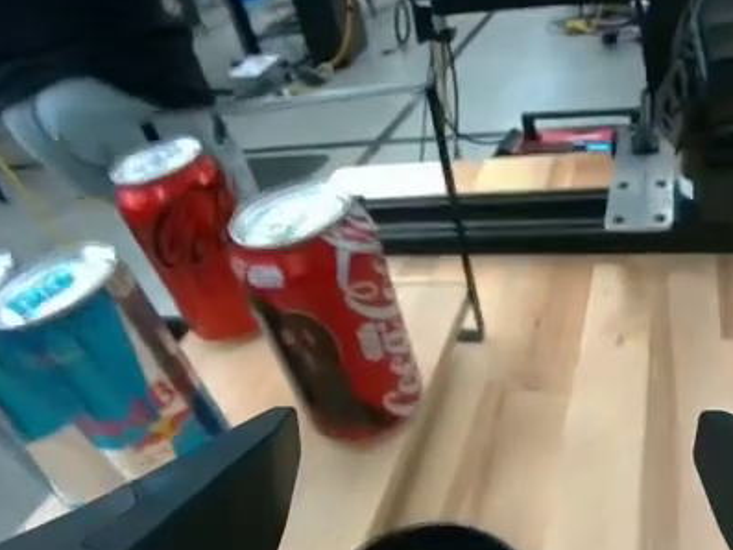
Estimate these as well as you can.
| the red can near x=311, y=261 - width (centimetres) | 6.1 |
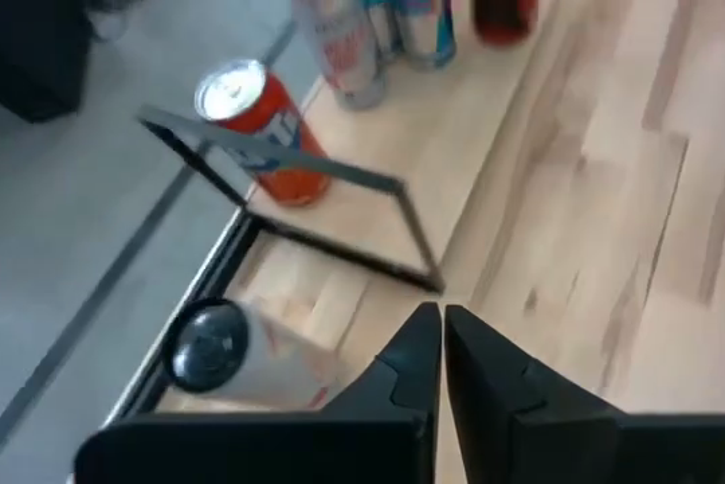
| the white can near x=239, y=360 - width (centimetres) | 5.0 |
